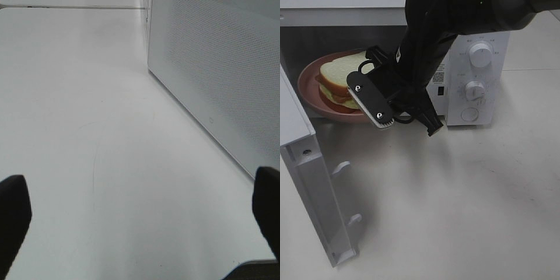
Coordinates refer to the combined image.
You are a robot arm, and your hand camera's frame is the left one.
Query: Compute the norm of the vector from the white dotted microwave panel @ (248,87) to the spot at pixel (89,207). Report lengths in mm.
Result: roughly 247 mm
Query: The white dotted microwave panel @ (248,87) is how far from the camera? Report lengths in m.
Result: Estimated at 0.340 m.
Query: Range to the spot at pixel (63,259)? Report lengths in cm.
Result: Estimated at 33.7 cm.
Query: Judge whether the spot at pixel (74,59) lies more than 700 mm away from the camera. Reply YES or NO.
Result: NO.
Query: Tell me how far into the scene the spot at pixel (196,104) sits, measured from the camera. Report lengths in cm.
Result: Roughly 45.3 cm from the viewpoint.
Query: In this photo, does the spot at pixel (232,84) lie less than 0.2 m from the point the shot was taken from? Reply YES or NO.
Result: NO.
